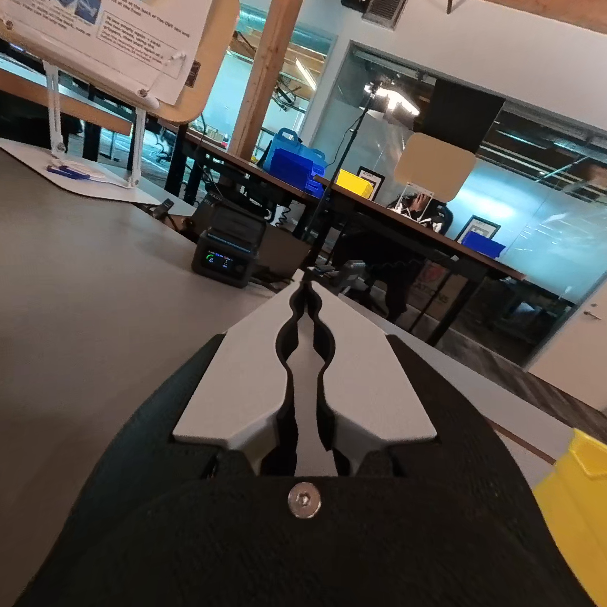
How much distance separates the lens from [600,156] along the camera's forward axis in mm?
2791

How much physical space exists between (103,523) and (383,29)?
4458mm

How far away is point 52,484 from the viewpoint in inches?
4.86

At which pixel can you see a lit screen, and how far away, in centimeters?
(227,259), 35.7 centimeters

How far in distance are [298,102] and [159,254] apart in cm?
452.4

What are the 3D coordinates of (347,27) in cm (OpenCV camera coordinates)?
(50.4, -318.1, 324.6)

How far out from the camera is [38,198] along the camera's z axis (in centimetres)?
35.8

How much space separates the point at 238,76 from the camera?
3.950 m

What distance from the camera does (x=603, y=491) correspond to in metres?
0.125

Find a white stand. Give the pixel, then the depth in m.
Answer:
(139,148), 0.508 m

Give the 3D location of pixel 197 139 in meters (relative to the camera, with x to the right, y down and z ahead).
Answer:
(-0.681, -1.050, 1.806)

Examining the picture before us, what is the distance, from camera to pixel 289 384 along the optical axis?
0.256 feet

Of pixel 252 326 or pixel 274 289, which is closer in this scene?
pixel 252 326

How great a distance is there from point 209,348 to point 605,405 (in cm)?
478.8

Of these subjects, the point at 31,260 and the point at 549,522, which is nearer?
the point at 549,522

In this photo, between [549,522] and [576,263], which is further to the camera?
[576,263]

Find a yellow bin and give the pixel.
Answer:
(596, 506)

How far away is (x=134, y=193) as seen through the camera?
21.14 inches

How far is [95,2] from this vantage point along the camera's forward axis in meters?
0.423

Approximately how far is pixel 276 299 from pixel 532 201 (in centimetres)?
401.8
